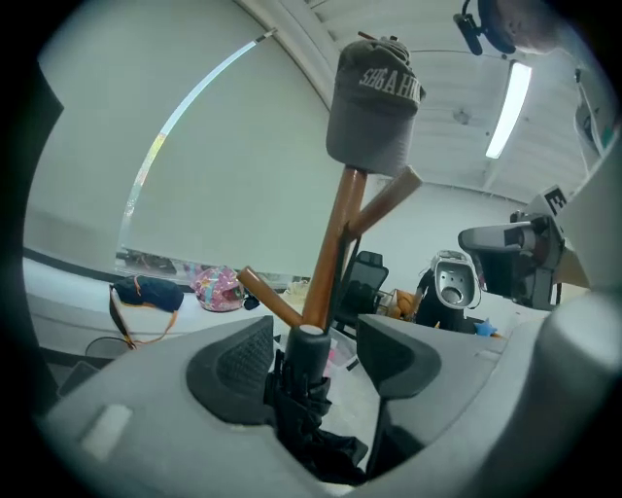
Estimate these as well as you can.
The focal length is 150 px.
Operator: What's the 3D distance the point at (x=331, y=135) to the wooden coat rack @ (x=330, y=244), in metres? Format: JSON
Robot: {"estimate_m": 0.152}
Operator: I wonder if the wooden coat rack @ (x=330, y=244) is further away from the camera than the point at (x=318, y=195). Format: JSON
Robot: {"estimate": false}
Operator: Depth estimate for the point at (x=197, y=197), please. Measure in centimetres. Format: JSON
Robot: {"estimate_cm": 67.9}
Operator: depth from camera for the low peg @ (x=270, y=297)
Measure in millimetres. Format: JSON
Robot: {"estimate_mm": 141}
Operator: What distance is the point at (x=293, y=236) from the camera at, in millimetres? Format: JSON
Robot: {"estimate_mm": 1373}
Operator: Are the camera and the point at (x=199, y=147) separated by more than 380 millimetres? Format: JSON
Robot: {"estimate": true}
